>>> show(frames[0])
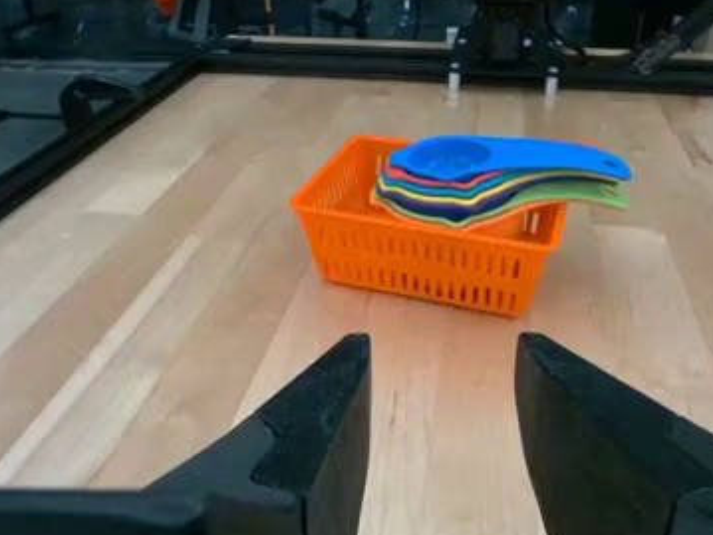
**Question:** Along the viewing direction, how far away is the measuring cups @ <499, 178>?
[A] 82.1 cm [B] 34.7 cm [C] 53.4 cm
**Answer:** B

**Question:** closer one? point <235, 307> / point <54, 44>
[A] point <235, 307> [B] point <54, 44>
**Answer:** A

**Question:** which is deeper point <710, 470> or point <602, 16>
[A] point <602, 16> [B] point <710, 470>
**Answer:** A

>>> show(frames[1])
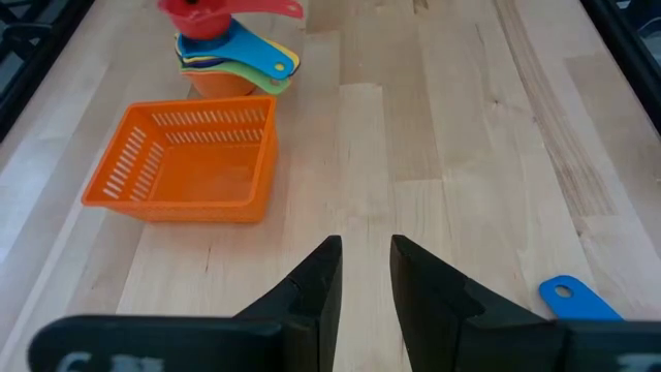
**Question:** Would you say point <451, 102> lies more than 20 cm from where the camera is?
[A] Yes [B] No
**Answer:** A

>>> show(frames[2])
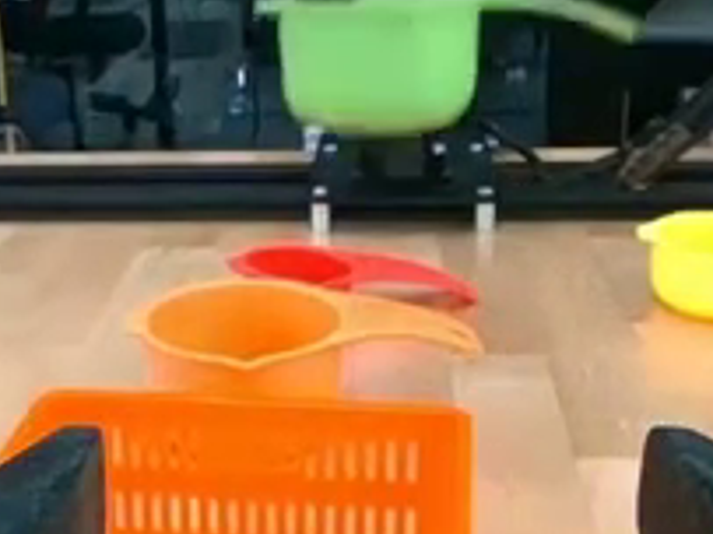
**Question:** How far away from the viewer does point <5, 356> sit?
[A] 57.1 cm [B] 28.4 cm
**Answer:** A

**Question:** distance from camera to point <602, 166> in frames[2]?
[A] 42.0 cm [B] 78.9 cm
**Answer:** B

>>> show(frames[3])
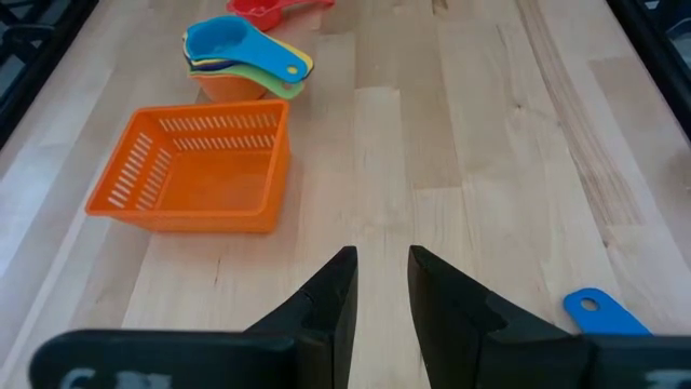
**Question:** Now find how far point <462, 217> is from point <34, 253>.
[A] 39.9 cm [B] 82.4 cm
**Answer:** A

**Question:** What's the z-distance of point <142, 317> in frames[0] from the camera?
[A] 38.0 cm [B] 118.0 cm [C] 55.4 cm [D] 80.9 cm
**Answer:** A

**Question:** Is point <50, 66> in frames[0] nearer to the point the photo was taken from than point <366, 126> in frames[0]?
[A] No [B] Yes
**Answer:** A

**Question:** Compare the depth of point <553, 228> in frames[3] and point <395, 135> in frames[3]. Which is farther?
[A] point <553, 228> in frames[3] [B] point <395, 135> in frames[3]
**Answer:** B

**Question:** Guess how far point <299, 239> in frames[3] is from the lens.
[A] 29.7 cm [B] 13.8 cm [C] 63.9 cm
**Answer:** A

